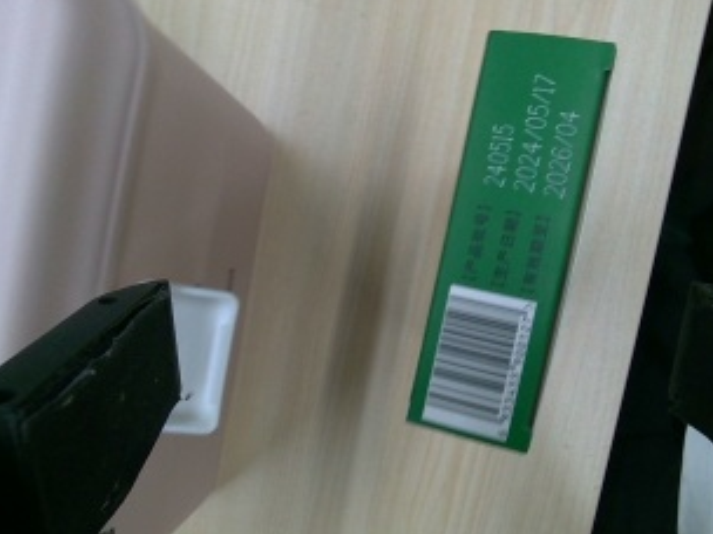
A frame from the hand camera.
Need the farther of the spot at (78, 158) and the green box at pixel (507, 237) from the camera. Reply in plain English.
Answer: The spot at (78, 158), by depth.
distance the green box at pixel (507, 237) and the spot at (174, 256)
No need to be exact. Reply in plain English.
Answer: Around 126 millimeters.
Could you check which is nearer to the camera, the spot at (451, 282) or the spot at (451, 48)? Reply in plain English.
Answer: The spot at (451, 282).
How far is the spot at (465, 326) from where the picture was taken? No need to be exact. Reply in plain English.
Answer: 112 millimeters, roughly.
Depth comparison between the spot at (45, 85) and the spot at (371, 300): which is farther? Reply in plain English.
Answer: I think the spot at (371, 300).
